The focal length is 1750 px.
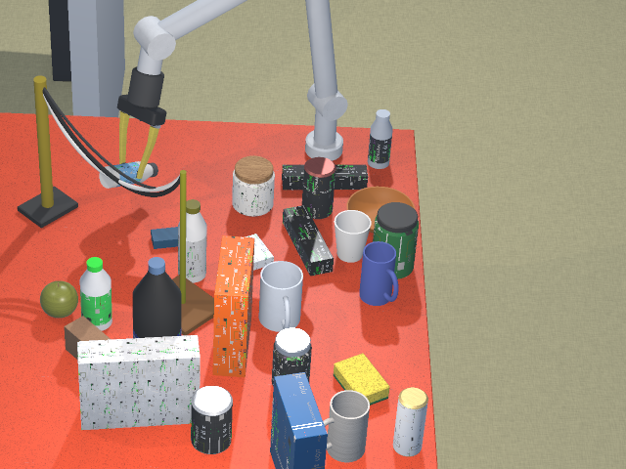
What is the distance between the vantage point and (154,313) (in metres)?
3.104

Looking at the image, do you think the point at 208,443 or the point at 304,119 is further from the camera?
the point at 304,119

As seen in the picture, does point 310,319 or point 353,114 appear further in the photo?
point 353,114

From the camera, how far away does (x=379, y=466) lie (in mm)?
3162

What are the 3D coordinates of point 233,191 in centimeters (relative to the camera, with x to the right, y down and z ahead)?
(-16.7, -9.1, 365.8)

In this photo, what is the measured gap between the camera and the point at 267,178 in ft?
11.864

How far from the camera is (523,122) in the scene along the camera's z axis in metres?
5.048

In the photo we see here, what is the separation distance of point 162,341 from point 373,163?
0.861m

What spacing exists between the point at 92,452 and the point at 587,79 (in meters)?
2.555

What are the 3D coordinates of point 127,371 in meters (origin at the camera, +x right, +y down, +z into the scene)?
(-0.330, 0.244, 3.107)

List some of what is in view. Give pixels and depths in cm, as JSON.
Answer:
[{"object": "block", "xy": [164, 237], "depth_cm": 357.4}, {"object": "can", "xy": [319, 187], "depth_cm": 361.2}]

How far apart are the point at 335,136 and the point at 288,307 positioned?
1.971 feet

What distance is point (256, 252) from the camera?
11.658ft

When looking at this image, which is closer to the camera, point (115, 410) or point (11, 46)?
point (115, 410)

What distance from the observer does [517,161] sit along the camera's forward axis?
4908 mm

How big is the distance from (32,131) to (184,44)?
1.464m

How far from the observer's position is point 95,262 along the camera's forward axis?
330.9cm

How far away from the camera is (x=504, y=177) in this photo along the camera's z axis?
485.1 cm
